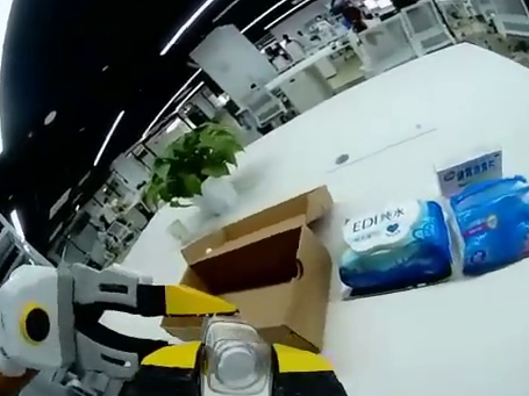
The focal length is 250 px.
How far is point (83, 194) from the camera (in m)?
5.77
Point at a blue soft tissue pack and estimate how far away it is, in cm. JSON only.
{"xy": [399, 245], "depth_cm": 22.9}
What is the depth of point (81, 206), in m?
5.77
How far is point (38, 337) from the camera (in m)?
0.11
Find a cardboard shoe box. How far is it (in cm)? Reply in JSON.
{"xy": [266, 264], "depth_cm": 42.4}
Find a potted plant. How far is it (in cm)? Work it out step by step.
Location: (190, 173)
Opposite edges: (156, 160), (229, 171)
Span in pixels = √((229 − 156)² + (171 − 160)²) = 74 px
Actual span ≈ 23.7 cm
Distance from the camera = focal length × actual span ÷ span in pixels = 250 × 23.7 ÷ 74 = 80.1 cm
